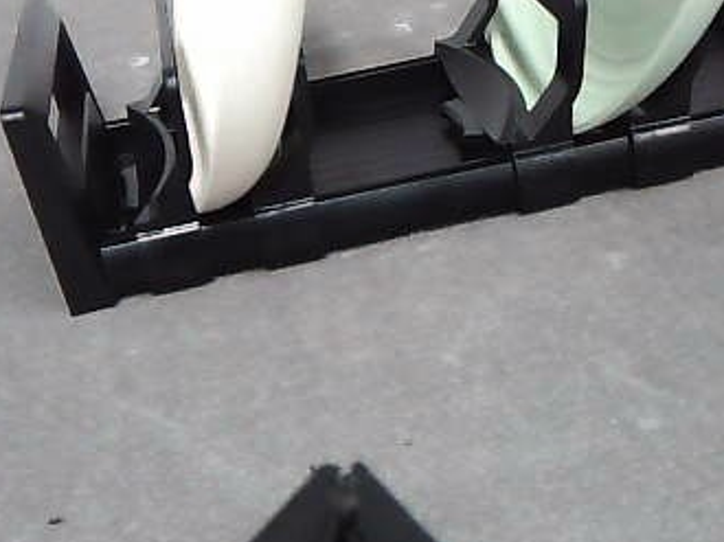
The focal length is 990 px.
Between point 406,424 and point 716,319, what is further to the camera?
point 716,319

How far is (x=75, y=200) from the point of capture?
1.113 ft

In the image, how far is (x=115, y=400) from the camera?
0.31 meters

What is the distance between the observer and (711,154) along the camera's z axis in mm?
379

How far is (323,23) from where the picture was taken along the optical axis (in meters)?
0.56

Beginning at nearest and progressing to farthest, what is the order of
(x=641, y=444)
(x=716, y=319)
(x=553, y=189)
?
1. (x=641, y=444)
2. (x=716, y=319)
3. (x=553, y=189)

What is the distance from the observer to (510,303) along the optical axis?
33.0cm

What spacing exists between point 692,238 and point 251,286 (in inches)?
6.09

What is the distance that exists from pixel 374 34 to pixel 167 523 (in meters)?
0.34

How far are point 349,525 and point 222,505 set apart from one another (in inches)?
6.78

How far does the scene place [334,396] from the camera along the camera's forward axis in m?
0.30

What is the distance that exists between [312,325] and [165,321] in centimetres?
5.3

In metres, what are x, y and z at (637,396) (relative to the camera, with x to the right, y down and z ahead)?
(0.079, 0.036, 0.288)

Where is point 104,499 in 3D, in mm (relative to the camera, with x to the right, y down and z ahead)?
(-73, 65, 280)

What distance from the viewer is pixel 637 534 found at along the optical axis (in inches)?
9.80

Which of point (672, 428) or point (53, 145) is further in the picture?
point (53, 145)

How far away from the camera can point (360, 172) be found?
0.41 m

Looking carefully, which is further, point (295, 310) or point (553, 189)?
point (553, 189)

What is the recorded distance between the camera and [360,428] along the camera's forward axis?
11.43 inches

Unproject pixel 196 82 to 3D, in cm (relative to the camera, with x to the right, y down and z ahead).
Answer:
(-6.1, -6.9, 36.5)

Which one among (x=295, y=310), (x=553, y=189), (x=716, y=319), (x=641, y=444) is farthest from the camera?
(x=553, y=189)

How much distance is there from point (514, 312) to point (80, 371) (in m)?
0.14

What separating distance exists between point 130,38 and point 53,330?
0.28 meters
